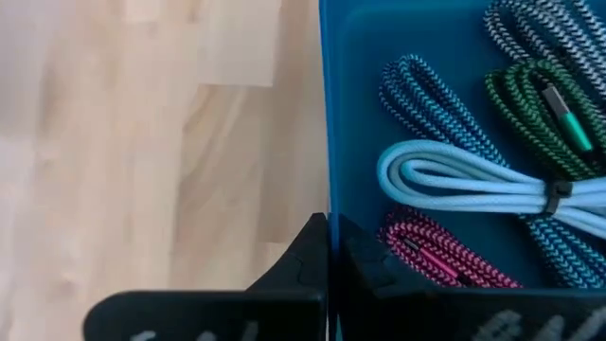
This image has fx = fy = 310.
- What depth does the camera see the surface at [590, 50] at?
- 12.6 centimetres
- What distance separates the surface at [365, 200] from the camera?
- 14.2 centimetres
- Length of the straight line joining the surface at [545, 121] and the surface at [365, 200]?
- 8.3 centimetres
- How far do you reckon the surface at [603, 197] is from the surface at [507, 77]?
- 6.0 centimetres
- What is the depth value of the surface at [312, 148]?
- 15.4 centimetres
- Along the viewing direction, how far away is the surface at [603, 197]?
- 11.8 centimetres
